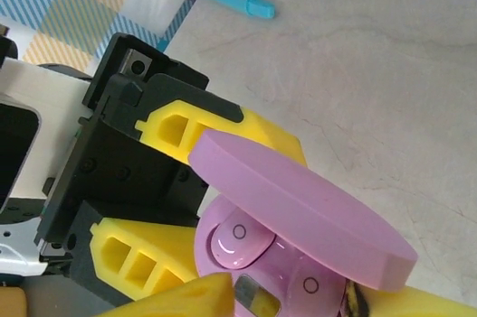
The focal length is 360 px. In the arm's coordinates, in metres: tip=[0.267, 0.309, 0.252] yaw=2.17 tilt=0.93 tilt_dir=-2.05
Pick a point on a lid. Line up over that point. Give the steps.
Lid: at (294, 201)
Spot straight below the gripper: (291, 291)
Offset right in the image: about 0.018 m
Offset up in the image: about 0.017 m
Image right, in the arm's axes = (cos(yaw), sin(yaw)) = (cos(2.17), sin(2.17)) = (-0.564, 0.826)
Image up, in the arm's axes = (-sin(yaw), cos(yaw)) = (-0.826, -0.564)
Move = offset right * image right + offset up * image up = 0.018 * (-0.564, 0.826) + 0.017 * (-0.826, -0.564) = (-0.024, 0.005) m
New position = tip + move = (0.267, 0.309) + (-0.024, 0.005) = (0.243, 0.314) m
Length of the move = sqrt((-0.024)^2 + 0.005^2) = 0.025 m
Lined up already (within 0.02 m)? 0.025 >= 0.02, so no
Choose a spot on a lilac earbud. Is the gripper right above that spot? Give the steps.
Lilac earbud: at (240, 239)
Spot straight below the gripper: (291, 291)
Offset right in the image: about -0.013 m
Offset up in the image: about 0.014 m
Image right, in the arm's axes = (cos(yaw), sin(yaw)) = (cos(2.17), sin(2.17)) = (-0.564, 0.826)
Image up, in the arm's axes = (-sin(yaw), cos(yaw)) = (-0.826, -0.564)
Move = offset right * image right + offset up * image up = -0.013 * (-0.564, 0.826) + 0.014 * (-0.826, -0.564) = (-0.004, -0.019) m
New position = tip + move = (0.267, 0.309) + (-0.004, -0.019) = (0.263, 0.290) m
Length of the move = sqrt((-0.004)^2 + (-0.019)^2) = 0.019 m
Lined up (within 0.02 m)? 0.019 < 0.02, so yes
